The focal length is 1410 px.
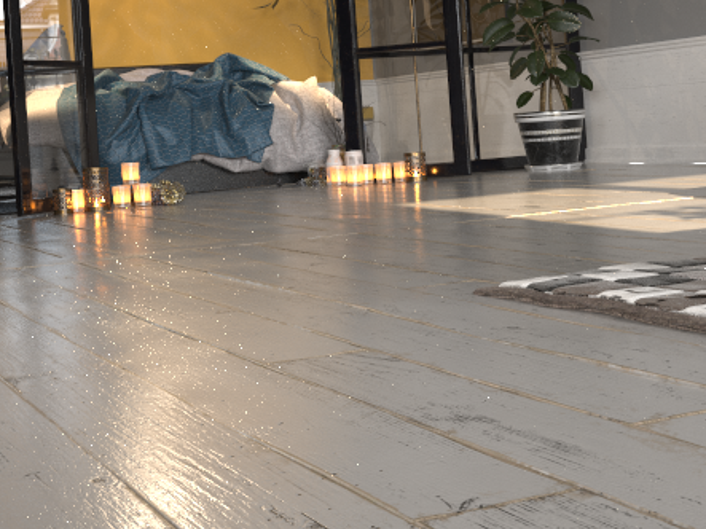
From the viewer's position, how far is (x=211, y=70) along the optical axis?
772 centimetres

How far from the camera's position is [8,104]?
6.35 metres

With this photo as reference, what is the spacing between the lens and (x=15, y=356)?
6.99 ft

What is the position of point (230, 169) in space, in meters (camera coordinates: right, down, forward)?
(-0.63, -0.49, 7.21)

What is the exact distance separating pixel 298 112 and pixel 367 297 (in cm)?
503

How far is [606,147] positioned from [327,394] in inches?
234

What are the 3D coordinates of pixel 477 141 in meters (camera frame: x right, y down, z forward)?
(0.65, -0.64, 7.30)

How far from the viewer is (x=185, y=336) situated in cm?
224

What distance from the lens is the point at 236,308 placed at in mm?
2507

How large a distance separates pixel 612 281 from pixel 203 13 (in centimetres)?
745

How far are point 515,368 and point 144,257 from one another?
2.07m

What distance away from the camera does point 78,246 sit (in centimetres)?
419

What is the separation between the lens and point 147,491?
1.28 metres

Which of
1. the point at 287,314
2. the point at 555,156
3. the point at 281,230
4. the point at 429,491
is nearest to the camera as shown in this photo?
the point at 429,491

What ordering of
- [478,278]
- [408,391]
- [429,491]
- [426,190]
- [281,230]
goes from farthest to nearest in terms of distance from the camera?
1. [426,190]
2. [281,230]
3. [478,278]
4. [408,391]
5. [429,491]

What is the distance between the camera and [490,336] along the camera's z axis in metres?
2.00

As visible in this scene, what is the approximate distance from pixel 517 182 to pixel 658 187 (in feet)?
3.63

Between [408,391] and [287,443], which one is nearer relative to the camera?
[287,443]

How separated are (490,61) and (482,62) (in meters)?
0.05

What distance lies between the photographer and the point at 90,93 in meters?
6.45

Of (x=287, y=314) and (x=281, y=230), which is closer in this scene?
(x=287, y=314)

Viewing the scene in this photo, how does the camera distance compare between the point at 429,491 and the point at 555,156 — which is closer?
the point at 429,491

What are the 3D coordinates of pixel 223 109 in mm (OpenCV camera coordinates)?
(-670, -805, 7280)
